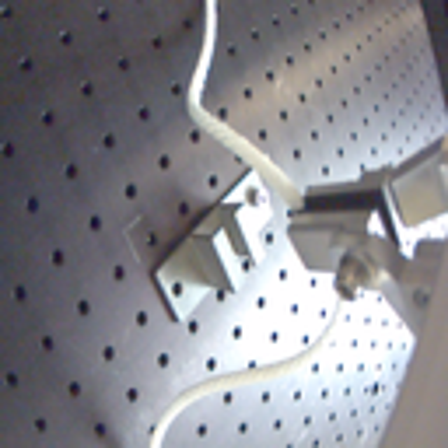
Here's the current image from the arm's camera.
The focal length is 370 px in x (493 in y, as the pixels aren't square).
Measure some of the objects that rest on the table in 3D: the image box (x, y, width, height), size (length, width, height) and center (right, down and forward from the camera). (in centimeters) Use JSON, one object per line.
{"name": "silver metal bracket", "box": [154, 172, 119, 150], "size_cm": [8.9, 4.2, 2.9], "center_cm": [0.6, 1.4, 22.5]}

